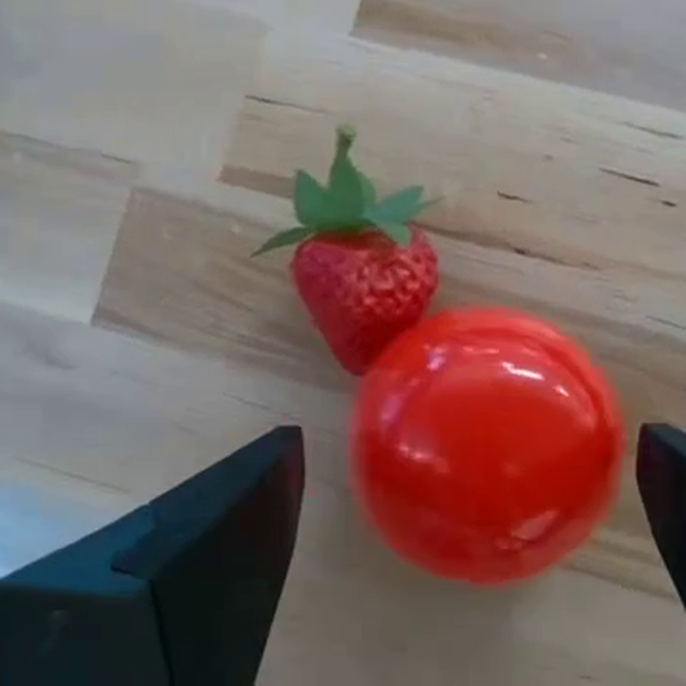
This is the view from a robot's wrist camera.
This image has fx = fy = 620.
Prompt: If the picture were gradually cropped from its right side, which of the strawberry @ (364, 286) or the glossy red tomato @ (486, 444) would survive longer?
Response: The strawberry

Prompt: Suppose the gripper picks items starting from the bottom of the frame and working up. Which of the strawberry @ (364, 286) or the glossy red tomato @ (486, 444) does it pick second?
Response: The strawberry

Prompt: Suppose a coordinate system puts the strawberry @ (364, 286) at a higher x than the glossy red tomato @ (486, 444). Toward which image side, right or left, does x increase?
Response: Left

